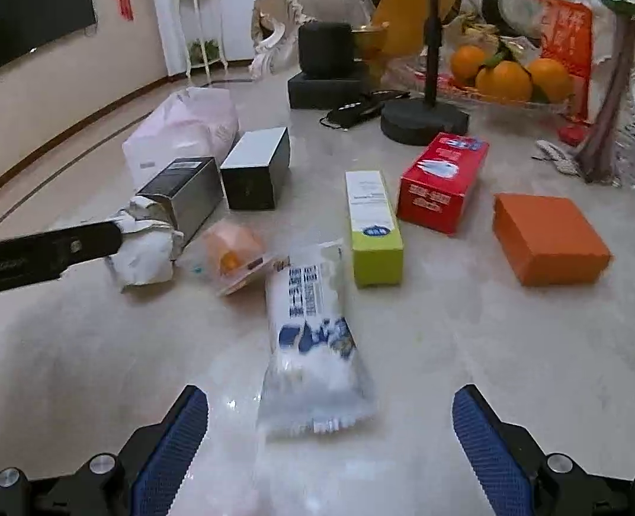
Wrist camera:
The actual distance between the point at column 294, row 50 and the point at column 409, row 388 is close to 1460 millimeters.
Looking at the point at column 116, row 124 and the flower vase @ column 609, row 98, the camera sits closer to the flower vase @ column 609, row 98.
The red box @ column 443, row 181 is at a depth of 239 millimeters.
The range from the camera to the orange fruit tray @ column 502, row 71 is 362 millimeters.
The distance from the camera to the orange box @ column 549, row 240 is 196 millimeters.
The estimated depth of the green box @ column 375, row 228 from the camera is 211 millimeters.
